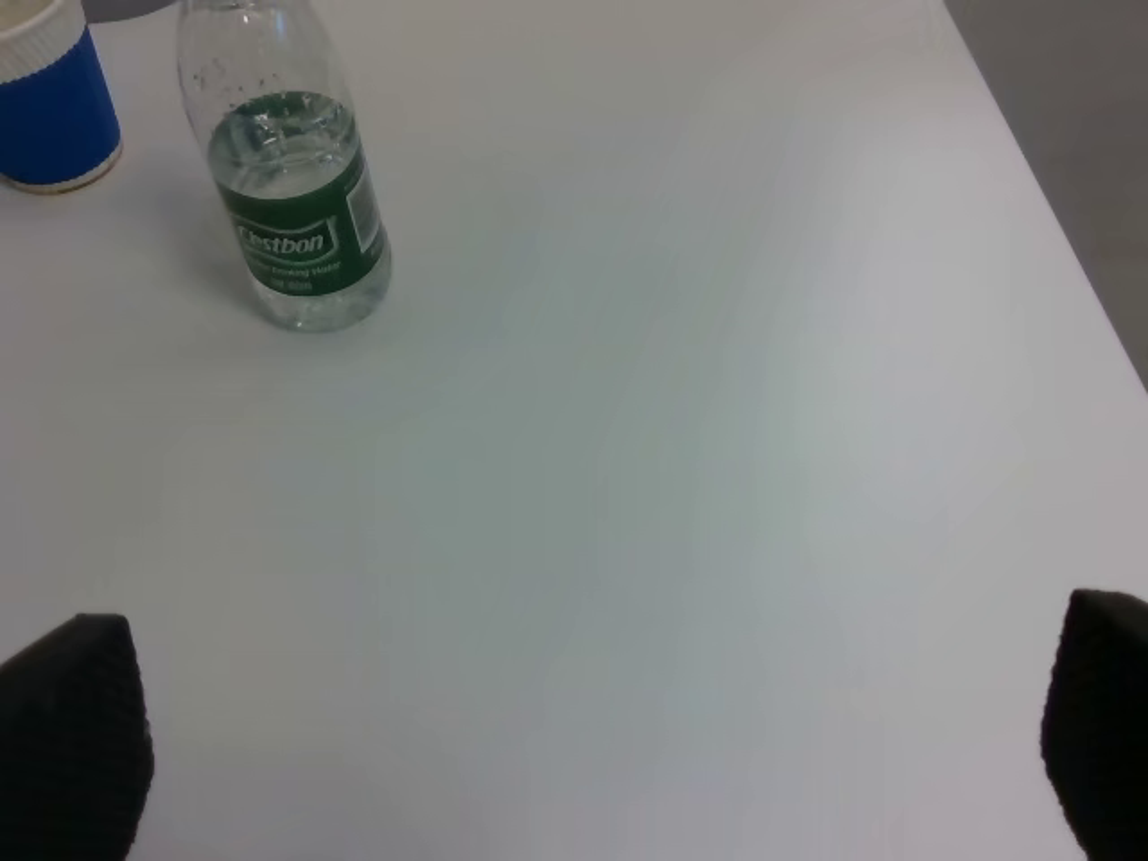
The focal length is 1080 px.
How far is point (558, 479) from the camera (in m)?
0.420
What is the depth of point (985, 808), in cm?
34.0
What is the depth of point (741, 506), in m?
0.409
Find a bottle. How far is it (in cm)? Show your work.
Position in the image: (269, 106)
Edges: (216, 180), (358, 130)
Span in pixels = √((358 - 216)² + (180 - 130)²) = 151 px
Physical span ≈ 5.6 cm
Depth = focal length · physical span / span in pixels = 1080 · 5.6 / 151 = 40.1 cm
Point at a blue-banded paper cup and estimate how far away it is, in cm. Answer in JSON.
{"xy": [61, 144], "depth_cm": 50.9}
